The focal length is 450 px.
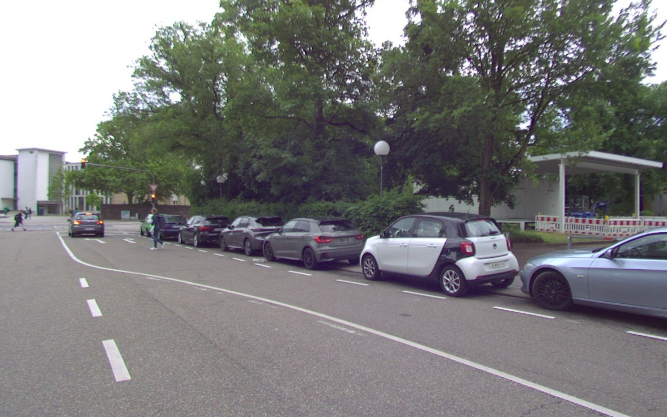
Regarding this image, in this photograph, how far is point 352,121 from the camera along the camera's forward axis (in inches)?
895

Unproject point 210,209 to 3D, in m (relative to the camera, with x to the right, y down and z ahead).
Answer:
(-7.61, 0.07, 27.85)

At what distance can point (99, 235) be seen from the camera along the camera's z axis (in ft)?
89.3

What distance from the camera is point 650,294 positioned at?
608cm

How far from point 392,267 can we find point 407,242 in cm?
71

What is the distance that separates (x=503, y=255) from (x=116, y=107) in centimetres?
2846

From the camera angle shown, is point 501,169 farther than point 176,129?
No

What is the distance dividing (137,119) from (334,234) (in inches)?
1019

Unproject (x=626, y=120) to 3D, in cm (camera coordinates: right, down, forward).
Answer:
(2478, -727, 3734)

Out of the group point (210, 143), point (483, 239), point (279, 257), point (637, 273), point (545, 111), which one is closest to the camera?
point (637, 273)

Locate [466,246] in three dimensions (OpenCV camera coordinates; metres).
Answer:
(2.47, 0.69, 8.23)

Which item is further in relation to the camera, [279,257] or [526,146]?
[526,146]

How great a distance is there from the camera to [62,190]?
7871 centimetres

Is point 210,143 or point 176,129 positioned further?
point 210,143

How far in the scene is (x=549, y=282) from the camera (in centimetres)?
747

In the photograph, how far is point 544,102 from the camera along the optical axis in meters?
16.7

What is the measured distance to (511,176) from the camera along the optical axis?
18970 millimetres

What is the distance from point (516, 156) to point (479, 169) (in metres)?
3.37

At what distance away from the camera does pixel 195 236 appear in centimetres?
2005

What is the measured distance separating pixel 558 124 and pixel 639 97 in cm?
299

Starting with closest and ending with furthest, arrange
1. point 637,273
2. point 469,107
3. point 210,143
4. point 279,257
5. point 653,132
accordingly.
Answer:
point 637,273 → point 469,107 → point 279,257 → point 210,143 → point 653,132

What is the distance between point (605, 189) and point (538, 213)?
14444 millimetres

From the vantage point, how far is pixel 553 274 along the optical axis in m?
7.20
